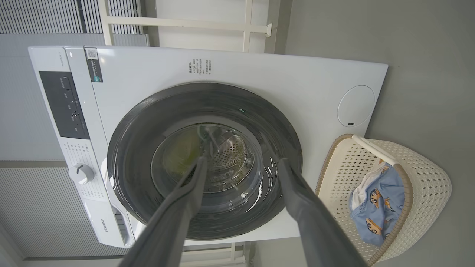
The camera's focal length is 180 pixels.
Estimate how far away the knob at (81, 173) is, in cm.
42.9
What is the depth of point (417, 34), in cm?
36.2
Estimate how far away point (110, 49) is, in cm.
33.7
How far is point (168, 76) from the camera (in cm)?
36.5
